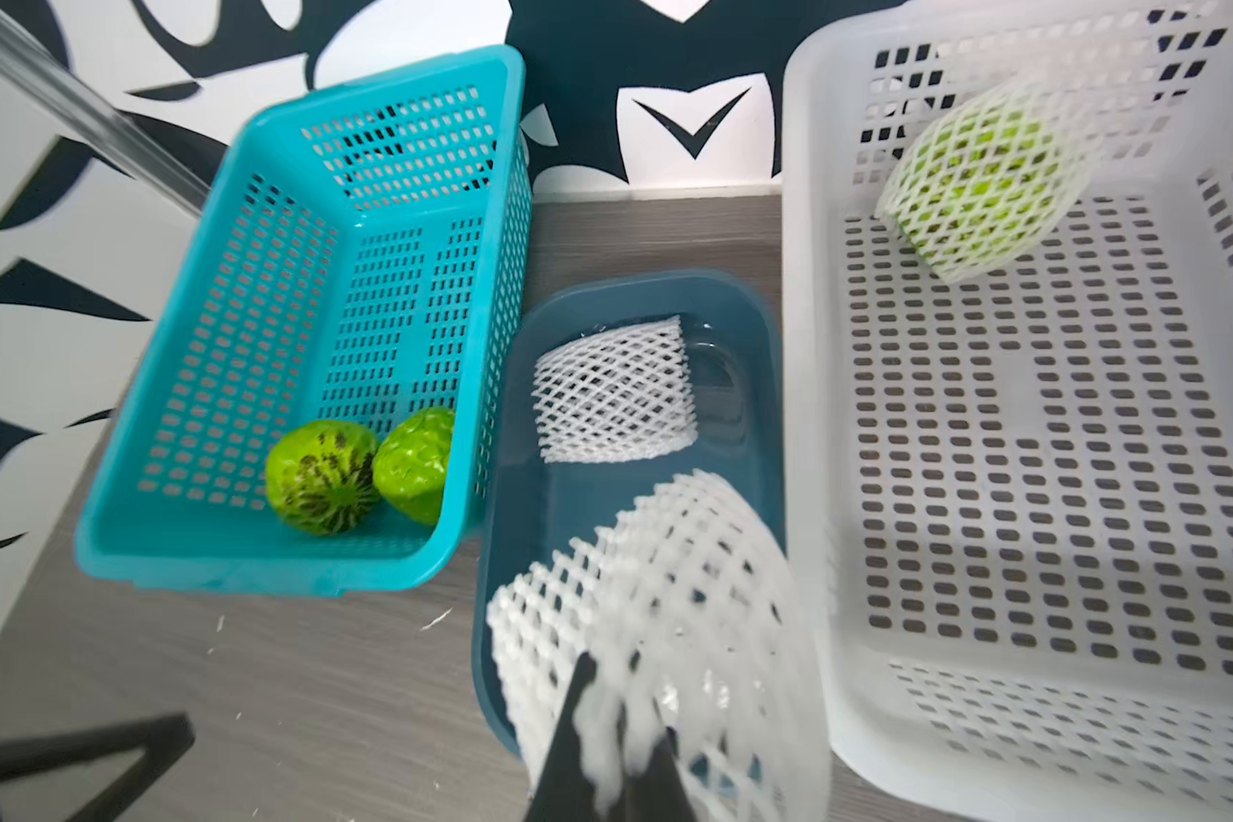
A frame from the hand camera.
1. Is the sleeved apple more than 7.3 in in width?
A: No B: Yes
A
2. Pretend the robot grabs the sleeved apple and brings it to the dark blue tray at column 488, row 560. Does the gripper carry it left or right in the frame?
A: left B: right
A
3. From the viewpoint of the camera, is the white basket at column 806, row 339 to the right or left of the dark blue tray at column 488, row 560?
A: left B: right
B
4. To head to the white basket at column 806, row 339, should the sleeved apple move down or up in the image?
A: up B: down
B
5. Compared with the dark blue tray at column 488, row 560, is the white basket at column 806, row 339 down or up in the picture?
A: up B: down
A
